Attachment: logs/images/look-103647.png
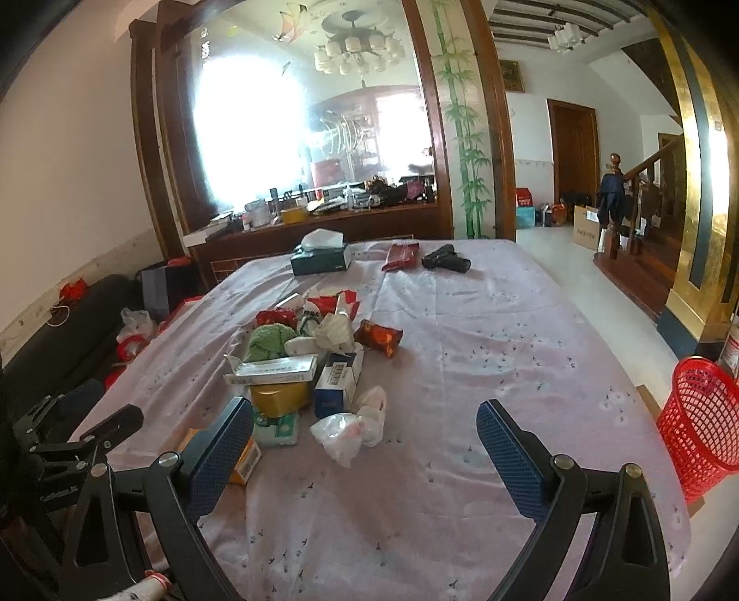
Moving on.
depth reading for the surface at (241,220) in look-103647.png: 114.1 centimetres.
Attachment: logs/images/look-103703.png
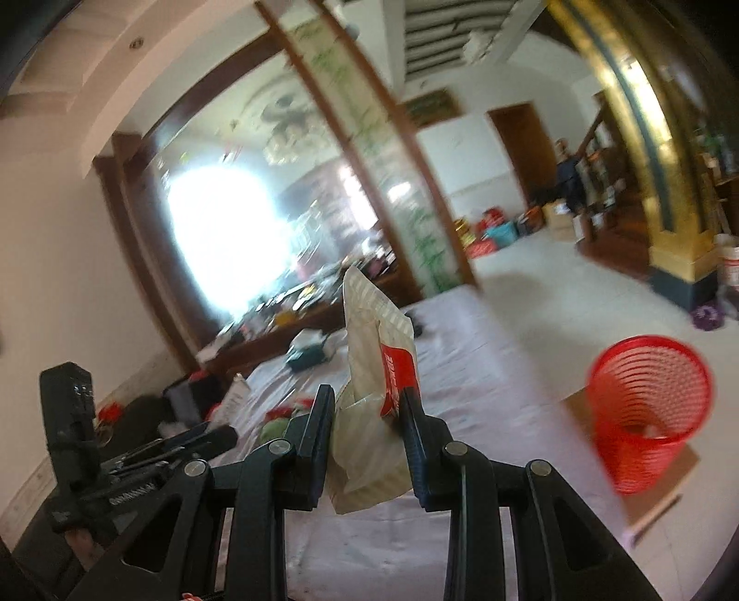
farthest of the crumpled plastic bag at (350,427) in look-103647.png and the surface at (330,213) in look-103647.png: The surface at (330,213) in look-103647.png.
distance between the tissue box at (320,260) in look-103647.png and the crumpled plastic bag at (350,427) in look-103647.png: 53.4 centimetres.
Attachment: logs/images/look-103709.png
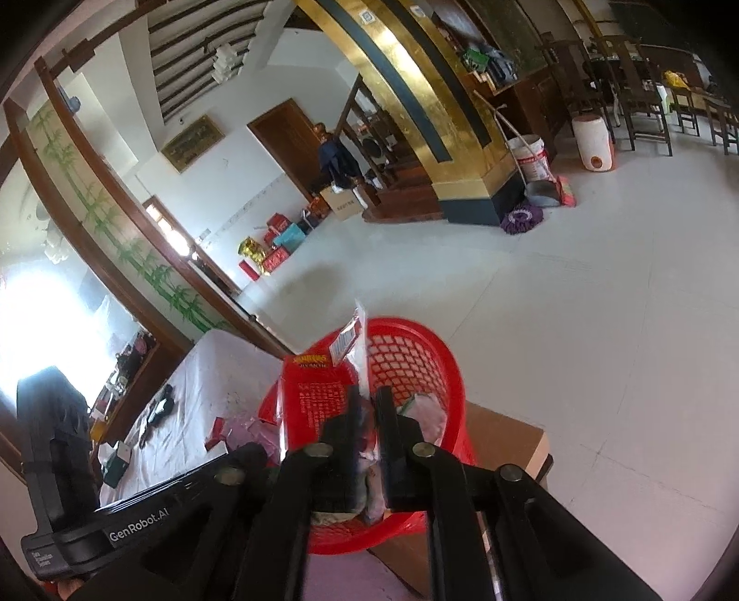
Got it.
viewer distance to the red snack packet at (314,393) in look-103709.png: 13.7 centimetres.
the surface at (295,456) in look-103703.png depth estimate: 7.8 centimetres.
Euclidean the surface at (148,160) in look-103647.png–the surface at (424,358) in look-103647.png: 172.2 centimetres.
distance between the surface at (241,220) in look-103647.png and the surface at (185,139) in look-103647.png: 66.4 centimetres.
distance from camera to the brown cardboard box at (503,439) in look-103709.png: 28.1 centimetres.
